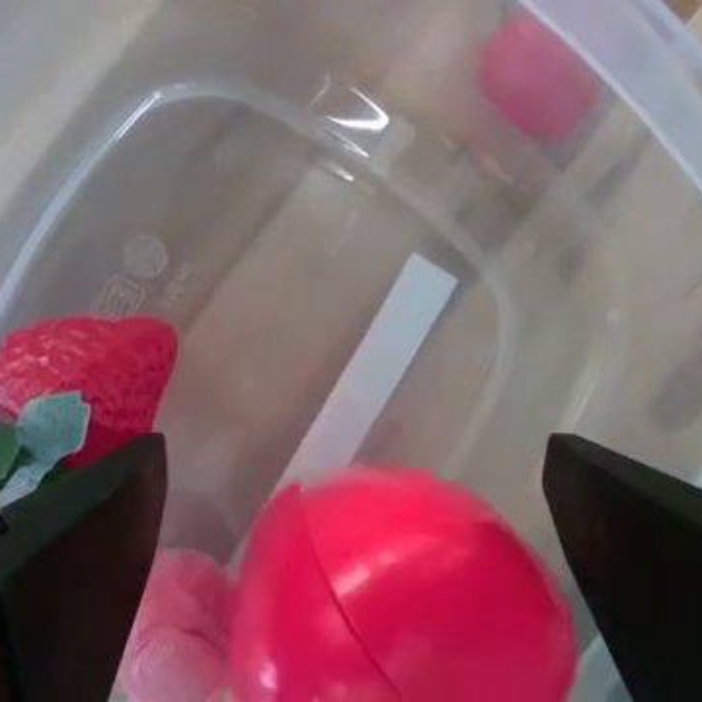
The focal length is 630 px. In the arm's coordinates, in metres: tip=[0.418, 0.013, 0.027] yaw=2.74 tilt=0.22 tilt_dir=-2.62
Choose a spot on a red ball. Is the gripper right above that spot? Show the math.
Red ball: pixel (396, 584)
Going straight down, the gripper lands at: (371, 466)
Gap right in the image ≈ -0.001 m
Gap up in the image ≈ -0.009 m
Image right, in the arm's axes = (cos(yaw), sin(yaw)) = (cos(2.74), sin(2.74)) = (-0.920, 0.391)
Image up, in the arm's axes = (-sin(yaw), cos(yaw)) = (-0.391, -0.920)
Move = gap right × image right + gap up × image up = -0.001 × (-0.920, 0.391) + (-0.009) × (-0.391, -0.920) = (0.004, 0.008) m
Target = tip + move = (0.418, 0.013) + (0.004, 0.008) = (0.422, 0.021) m
Length of the move = √(0.004² + 0.008²) = 0.009 m
Lined up (within 0.02 m)? 0.009 < 0.02, so yes
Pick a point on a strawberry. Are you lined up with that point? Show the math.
Strawberry: pixel (84, 381)
Going straight down, the gripper lands at: (371, 466)
Gap right in the image ≈ -0.048 m
Gap up in the image ≈ 0.016 m
Image right, in the arm's axes = (cos(yaw), sin(yaw)) = (cos(2.74), sin(2.74)) = (-0.920, 0.391)
Image up, in the arm's axes = (-sin(yaw), cos(yaw)) = (-0.391, -0.920)
Move = gap right × image right + gap up × image up = -0.048 × (-0.920, 0.391) + 0.016 × (-0.391, -0.920) = (0.038, -0.033) m
Target = tip + move = (0.418, 0.013) + (0.038, -0.033) = (0.456, -0.020) m
Length of the move = √(0.038² + (-0.033)²) = 0.050 m
Lined up (within 0.02 m)? 0.050 ≥ 0.02, so no
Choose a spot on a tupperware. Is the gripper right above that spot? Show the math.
Tupperware: pixel (660, 233)
Going straight down, the gripper lands at: (371, 466)
Gap right in the image ≈ 0.079 m
Gap up in the image ≈ 0.041 m
Image right, in the arm's axes = (cos(yaw), sin(yaw)) = (cos(2.74), sin(2.74)) = (-0.920, 0.391)
Image up, in the arm's axes = (-sin(yaw), cos(yaw)) = (-0.391, -0.920)
Move = gap right × image right + gap up × image up = 0.079 × (-0.920, 0.391) + 0.041 × (-0.391, -0.920) = (-0.089, -0.007) m
Target = tip + move = (0.418, 0.013) + (-0.089, -0.007) = (0.329, 0.006) m
Length of the move = √((-0.089)² + (-0.007)²) = 0.089 m
Lined up (within 0.02 m)? 0.089 ≥ 0.02, so no
